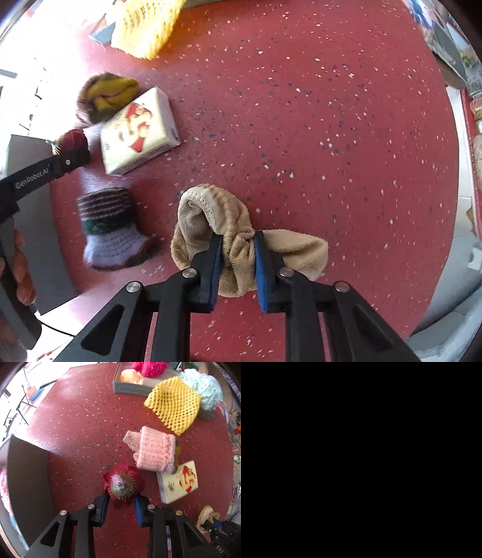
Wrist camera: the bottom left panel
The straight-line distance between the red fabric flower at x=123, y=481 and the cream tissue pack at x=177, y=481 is nine centimetres.
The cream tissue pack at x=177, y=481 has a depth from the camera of twelve centimetres.
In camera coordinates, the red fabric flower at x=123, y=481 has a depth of eight centimetres.
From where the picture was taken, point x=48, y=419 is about fifteen centimetres away.
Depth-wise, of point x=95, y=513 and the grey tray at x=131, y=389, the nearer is point x=95, y=513.
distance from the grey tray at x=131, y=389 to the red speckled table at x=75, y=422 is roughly thirteen centimetres
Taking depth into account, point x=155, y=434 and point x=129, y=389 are thirteen centimetres apart.
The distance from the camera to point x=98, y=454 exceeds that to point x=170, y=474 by two centimetres.
